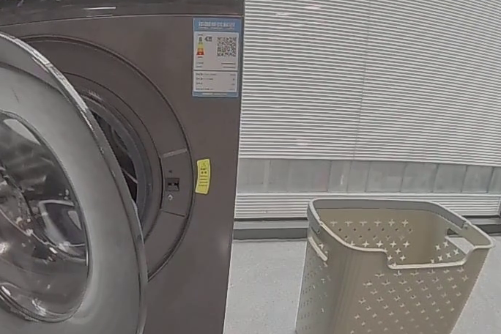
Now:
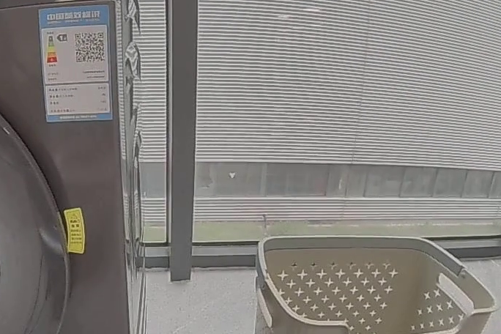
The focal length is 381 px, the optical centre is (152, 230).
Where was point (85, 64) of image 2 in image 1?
[222, 58]
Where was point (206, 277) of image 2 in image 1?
[244, 247]
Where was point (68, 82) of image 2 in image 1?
[210, 69]
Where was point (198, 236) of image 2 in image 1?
[235, 212]
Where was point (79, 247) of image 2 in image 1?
[204, 189]
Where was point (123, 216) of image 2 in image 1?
[235, 173]
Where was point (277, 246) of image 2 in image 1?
[321, 206]
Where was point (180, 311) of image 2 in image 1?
hidden
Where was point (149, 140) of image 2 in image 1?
hidden
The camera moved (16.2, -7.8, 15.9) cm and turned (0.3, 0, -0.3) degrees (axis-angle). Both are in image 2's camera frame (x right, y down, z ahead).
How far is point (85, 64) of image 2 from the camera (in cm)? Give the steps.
Same point in image 1: (222, 58)
Lens distortion: too large to triangulate
Depth: about 33.9 cm
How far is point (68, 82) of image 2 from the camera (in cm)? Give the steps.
Same point in image 1: (210, 69)
Lens distortion: too large to triangulate
Depth: about 34.6 cm
